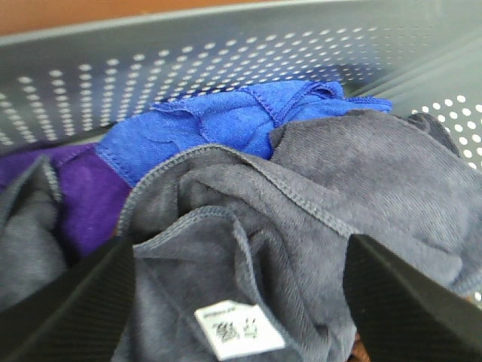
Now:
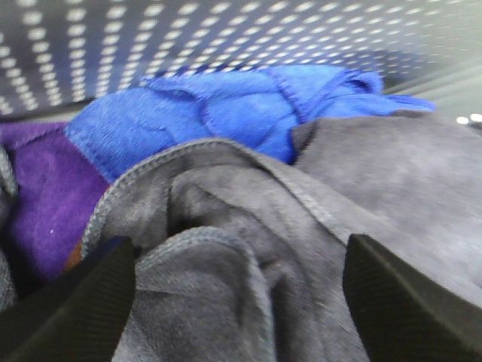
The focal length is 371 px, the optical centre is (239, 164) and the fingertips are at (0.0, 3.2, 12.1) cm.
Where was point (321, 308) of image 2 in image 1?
[296, 261]
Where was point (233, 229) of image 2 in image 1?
[229, 212]
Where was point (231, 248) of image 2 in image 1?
[225, 219]
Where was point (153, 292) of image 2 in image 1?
[171, 260]
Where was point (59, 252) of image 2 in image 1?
[97, 244]
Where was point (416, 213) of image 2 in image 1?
[361, 186]
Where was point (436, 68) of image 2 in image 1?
[386, 72]
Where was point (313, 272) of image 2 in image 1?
[288, 235]
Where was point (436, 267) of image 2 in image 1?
[378, 224]
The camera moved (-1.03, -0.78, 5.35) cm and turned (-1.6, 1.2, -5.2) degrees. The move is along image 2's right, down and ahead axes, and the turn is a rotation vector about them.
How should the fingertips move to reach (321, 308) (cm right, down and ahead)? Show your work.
In image 1: (296, 261)
Lens distortion: small
Without the rotation = (296, 261) rotated by (1.6, -1.2, 5.2) degrees = (279, 254)
Shift in y = 254 − 308 = -54 px
Pixels from centre = 254 − 164 = 90 px
Depth = (focal length × move down − pixels from centre × move ahead) / shift = (371 × (-0.78) − 90 × 5.35) / (-54) = (-289.38 − 481.5) / (-54) = -770.88 / (-54) = 14.3 cm
Right of the camera = (x − centre x) × depth / focal length = (321 − 239) × 14.3 / 371 = 3.2 cm
Down from the camera = (y − centre y) × depth / focal length = (308 − 164) × 14.3 / 371 = 5.6 cm
From the fingertips = (right, down, depth) − fingertips = (3.2, 5.6, 14.3) − (0.0, 3.2, 12.1) = (3.2, 2.4, 2.2) cm
Would closing now pinch that exact spot? no
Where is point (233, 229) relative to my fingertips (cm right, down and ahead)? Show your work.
In image 1: (229, 212)
Lens distortion: small
Without the rotation = (229, 212) rotated by (1.6, -1.2, 5.2) degrees = (217, 200)
Shift in y = 200 − 229 = -29 px
Pixels from centre = 200 − 164 = 36 px
Depth = (focal length × move down − pixels from centre × move ahead) / shift = (371 × (-0.78) − 36 × 5.35) / (-29) = (-289.38 − 192.6) / (-29) = -481.98 / (-29) = 16.6 cm
Right of the camera = (x − centre x) × depth / focal length = (233 − 239) × 16.6 / 371 = -0.3 cm
Down from the camera = (y − centre y) × depth / focal length = (229 − 164) × 16.6 / 371 = 2.9 cm
From the fingertips = (right, down, depth) − fingertips = (-0.3, 2.9, 16.6) − (0.0, 3.2, 12.1) = (-0.3, -0.3, 4.5) cm
Would closing now pinch that exact spot? no
